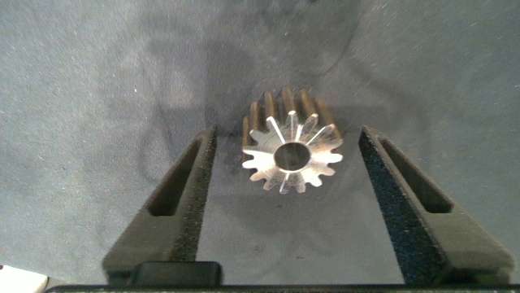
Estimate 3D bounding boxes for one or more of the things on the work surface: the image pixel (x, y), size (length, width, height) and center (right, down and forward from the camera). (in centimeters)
silver metal gear: [288, 144]; [3.9, 3.7, 2.4]; [1.3, -0.3, 11.8] cm

